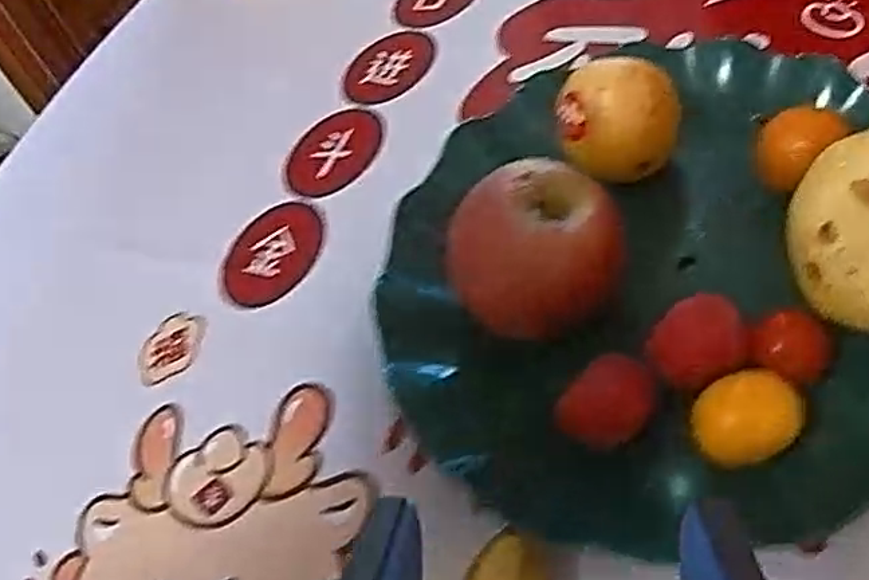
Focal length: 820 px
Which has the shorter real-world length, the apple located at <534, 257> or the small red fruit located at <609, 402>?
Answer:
small red fruit
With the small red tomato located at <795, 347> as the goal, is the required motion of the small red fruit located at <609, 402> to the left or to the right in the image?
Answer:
right
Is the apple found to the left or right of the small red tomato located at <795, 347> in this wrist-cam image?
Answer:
left
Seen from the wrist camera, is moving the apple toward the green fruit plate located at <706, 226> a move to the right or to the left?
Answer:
right
